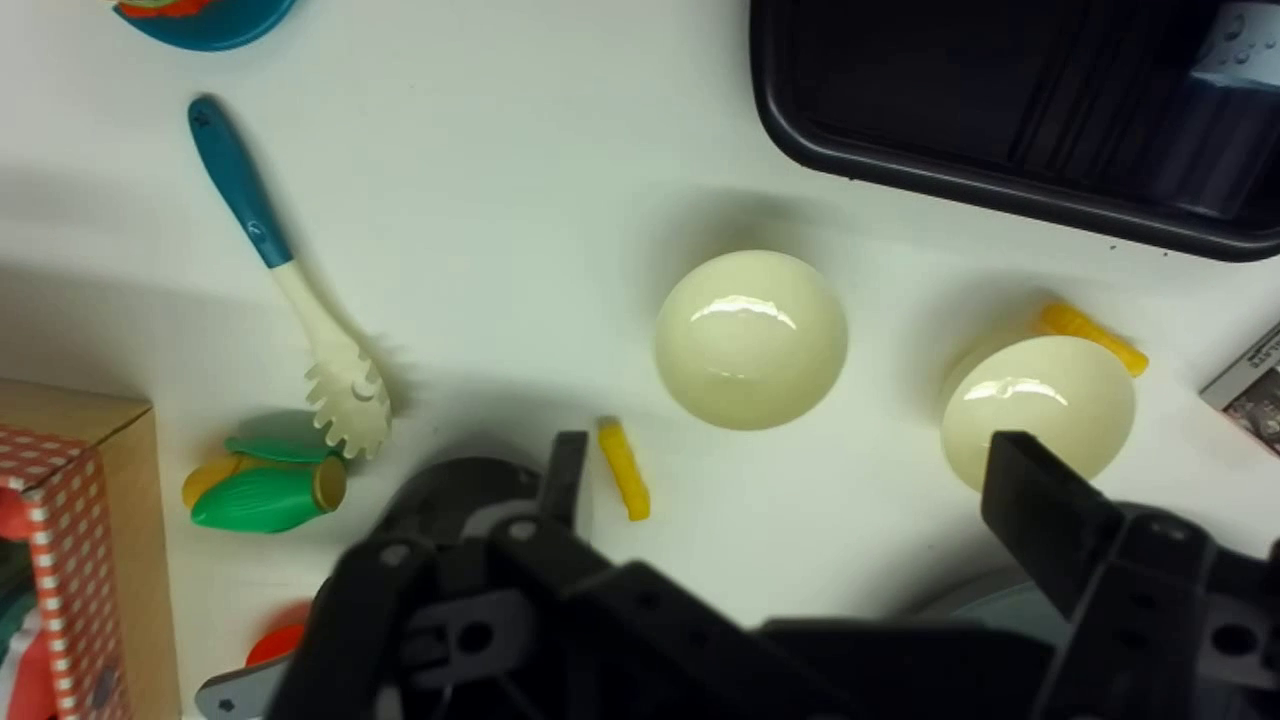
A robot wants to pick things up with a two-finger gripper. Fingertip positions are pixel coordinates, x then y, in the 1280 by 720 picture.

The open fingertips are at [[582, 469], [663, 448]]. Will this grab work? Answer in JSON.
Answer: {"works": true}

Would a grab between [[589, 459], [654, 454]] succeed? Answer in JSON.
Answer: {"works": true}

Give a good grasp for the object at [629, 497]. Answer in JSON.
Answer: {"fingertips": [[596, 478], [658, 460]]}

